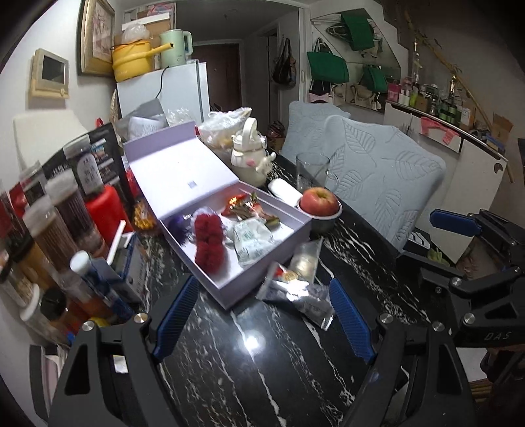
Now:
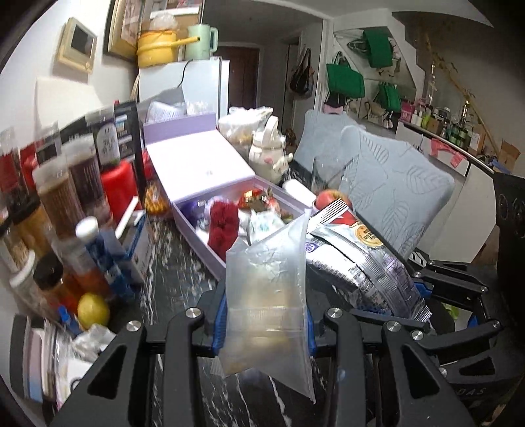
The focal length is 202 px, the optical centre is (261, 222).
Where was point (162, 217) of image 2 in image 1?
[153, 234]
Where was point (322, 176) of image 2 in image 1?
[308, 171]
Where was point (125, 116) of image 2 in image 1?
[104, 139]
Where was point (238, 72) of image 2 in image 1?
[220, 69]
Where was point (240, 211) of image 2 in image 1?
[226, 219]
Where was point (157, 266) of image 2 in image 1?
[152, 283]
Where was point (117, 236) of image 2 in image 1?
[109, 263]
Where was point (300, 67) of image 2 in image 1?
[281, 58]
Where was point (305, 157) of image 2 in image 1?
[293, 150]
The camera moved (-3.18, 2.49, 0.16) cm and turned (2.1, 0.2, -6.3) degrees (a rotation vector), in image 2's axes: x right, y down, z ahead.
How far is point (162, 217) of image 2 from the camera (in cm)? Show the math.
In image 1: (153, 234)
Lens distortion: too large to triangulate
Depth by eye ≈ 42.1 cm
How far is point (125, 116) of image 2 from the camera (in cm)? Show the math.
In image 1: (104, 139)
Lens distortion: too large to triangulate
Depth by eye ≈ 33.7 cm
